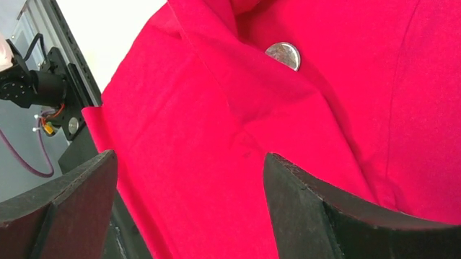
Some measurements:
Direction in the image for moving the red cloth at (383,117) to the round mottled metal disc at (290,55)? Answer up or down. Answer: Up
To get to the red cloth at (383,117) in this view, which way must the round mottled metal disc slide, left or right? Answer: Right
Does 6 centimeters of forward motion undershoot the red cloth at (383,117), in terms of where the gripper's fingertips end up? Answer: Yep
